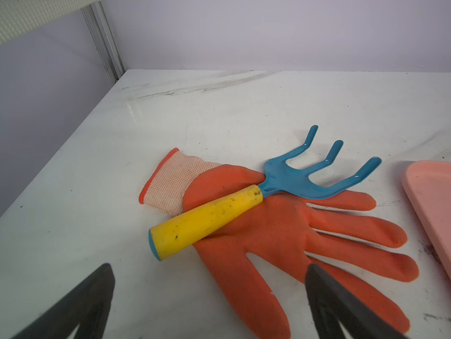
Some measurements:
(1) How far across, left or right, is the blue rake at 239,202 from the jaws? Measure in millimeters. Roughly is fine.
Solution: right 23
(2) Is the orange glove at 283,234 left or right of the gripper, and by how much? Measure in millimeters. Roughly is fine.
Solution: right 56
(3) Along the viewing direction, how far away is the orange glove at 283,234? Measure in millimeters. Roughly is fine.
Solution: 151
(4) How far is the blue rake at 239,202 beyond where the jaws currently end, along the gripper axis? Measure in millimeters. Roughly is fine.
Solution: 70
